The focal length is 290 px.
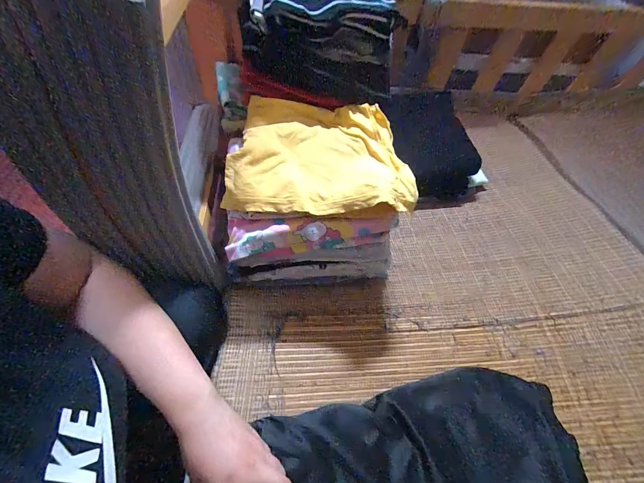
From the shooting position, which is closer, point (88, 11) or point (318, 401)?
point (88, 11)

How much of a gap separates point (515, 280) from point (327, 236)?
376 millimetres

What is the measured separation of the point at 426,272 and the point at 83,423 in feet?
1.649

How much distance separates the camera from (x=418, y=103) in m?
0.760

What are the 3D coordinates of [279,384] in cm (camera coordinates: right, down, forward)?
(-6.1, 20.7, 42.4)

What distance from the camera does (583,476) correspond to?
0.383 m

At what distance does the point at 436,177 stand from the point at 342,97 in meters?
0.259

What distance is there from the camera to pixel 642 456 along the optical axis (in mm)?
388

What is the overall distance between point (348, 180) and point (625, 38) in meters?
0.852

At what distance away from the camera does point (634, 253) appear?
1.742 feet

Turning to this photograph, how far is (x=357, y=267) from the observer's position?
1.581ft

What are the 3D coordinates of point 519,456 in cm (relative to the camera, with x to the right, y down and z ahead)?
(26.2, 28.5, 38.9)

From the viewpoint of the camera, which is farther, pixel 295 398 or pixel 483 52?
pixel 483 52

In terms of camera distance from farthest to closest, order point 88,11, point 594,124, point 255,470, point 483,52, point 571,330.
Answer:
point 594,124 > point 483,52 > point 571,330 > point 255,470 > point 88,11

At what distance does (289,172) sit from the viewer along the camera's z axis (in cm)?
41.5

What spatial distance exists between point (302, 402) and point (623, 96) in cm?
112.9

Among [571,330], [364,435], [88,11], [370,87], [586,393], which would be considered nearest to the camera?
[88,11]

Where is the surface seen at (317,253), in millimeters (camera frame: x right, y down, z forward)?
(-7, 18, 431)

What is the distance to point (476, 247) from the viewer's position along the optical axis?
578 millimetres

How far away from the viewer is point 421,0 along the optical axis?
60.4cm

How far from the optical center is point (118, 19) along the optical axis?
171 mm

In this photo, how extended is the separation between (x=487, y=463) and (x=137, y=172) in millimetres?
538
